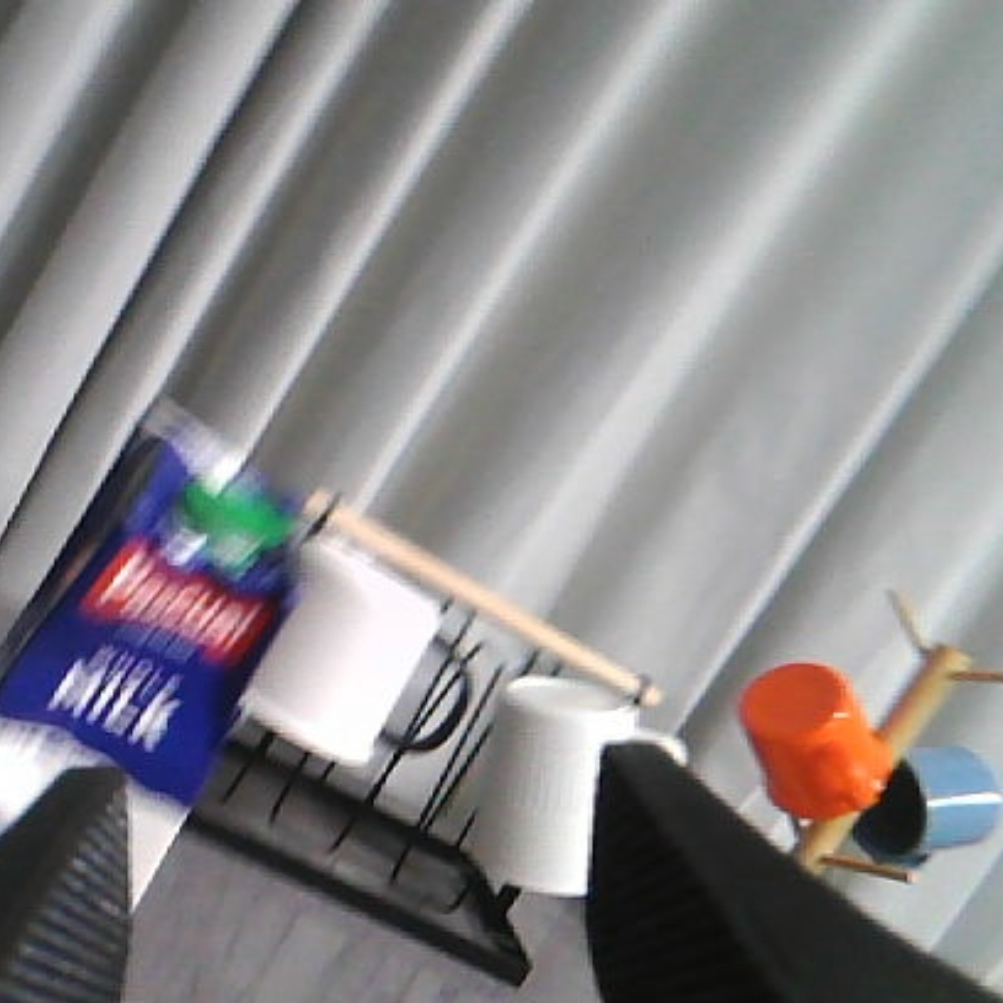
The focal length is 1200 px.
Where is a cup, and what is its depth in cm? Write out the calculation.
Pixel: (554, 726)
Edges: (485, 871), (616, 698)
Size in pixels = sqrt((616 - 485)^2 + (871 - 698)^2) = 217 px
Physical size: about 11.8 cm
Depth = focal length * physical size / size in pixels = 1200 * 11.8 / 217 = 65.3 cm
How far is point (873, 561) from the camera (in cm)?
85.6
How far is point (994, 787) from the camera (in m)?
0.78
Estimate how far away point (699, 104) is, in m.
0.82
